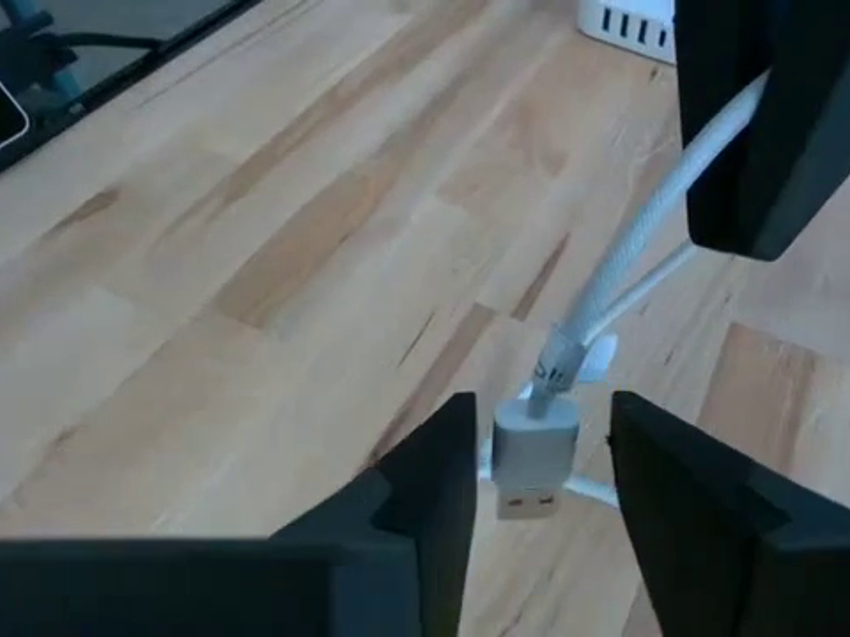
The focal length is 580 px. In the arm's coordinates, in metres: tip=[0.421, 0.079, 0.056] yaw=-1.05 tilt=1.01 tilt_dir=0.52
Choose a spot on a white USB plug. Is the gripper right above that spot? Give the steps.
White USB plug: pixel (533, 450)
Where the gripper would land: (550, 418)
Gap right in the image ≈ -0.004 m
Gap up in the image ≈ -0.009 m
Image right, in the arm's axes = (cos(yaw), sin(yaw)) = (cos(-1.05), sin(-1.05)) = (0.498, -0.867)
Image up, in the arm's axes = (-sin(yaw), cos(yaw)) = (0.867, 0.498)
Move = gap right × image right + gap up × image up = -0.004 × (0.498, -0.867) + (-0.009) × (0.867, 0.498) = (-0.010, -0.001) m
Target = tip + move = (0.421, 0.079) + (-0.010, -0.001) = (0.411, 0.078) m
Distance to move = √((-0.010)² + (-0.001)²) = 0.010 m
Lined up (within 0.02 m)? 0.010 < 0.02, so yes
